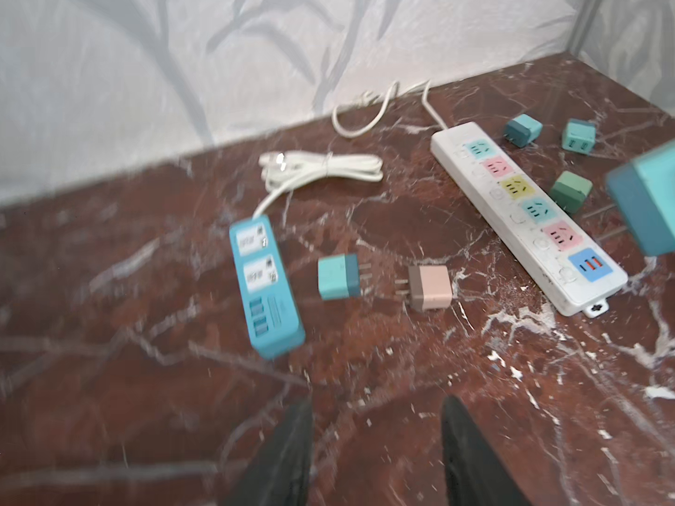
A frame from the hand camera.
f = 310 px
At a constant speed, which of the light-blue square socket block located at x=672, y=218 or the teal power strip located at x=268, y=302 would the camera reach later if heading straight for it? The teal power strip.
If the light-blue square socket block located at x=672, y=218 is dragged toward the plug located at x=339, y=276, which side of the light-blue square socket block located at x=672, y=218 trails, left or right? Right.
If the robot must leave behind whichever item appears nearer the top of the photo, which of the light-blue square socket block located at x=672, y=218 or the teal power strip located at x=268, y=302 does it take? The teal power strip.
Which direction, left or right, would the teal power strip located at x=268, y=302 need to go to end up on the other side of the light-blue square socket block located at x=672, y=218 as seen by the camera? Right.
If the photo were read like a map with north at the top, which of the teal power strip located at x=268, y=302 or the light-blue square socket block located at x=672, y=218 would be further south? The teal power strip.
If a background remover erased everything farther away than the nearer of the plug located at x=339, y=276 and the light-blue square socket block located at x=672, y=218, would the plug located at x=339, y=276 survive? No.
